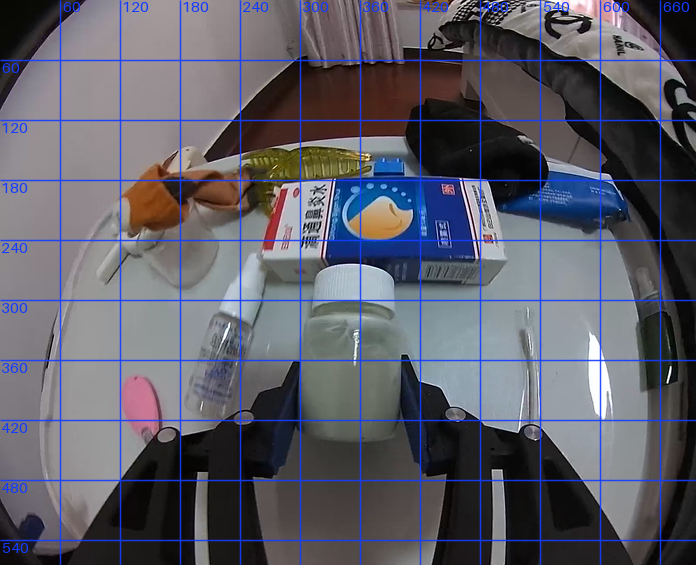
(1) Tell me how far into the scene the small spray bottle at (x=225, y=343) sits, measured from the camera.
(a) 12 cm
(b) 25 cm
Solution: (a)
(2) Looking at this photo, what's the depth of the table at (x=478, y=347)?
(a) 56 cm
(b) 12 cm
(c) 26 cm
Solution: (b)
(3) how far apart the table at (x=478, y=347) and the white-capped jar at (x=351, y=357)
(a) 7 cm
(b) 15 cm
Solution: (a)
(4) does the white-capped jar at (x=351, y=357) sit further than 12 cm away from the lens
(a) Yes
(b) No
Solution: (b)
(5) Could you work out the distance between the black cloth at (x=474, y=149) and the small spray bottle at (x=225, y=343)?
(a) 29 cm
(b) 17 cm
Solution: (b)
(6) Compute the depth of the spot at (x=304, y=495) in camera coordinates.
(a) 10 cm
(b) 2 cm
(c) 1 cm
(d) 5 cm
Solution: (a)
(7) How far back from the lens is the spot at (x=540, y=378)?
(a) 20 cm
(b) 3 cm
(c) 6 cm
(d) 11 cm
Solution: (d)
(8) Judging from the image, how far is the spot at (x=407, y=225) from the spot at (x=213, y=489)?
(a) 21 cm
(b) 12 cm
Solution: (b)
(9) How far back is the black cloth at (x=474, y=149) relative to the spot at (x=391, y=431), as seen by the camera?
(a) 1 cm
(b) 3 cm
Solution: (b)
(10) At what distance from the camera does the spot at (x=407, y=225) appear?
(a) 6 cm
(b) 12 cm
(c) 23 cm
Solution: (b)
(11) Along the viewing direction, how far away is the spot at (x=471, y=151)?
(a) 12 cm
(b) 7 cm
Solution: (a)
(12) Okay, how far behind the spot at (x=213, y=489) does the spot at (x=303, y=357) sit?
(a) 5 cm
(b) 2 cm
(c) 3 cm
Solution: (a)
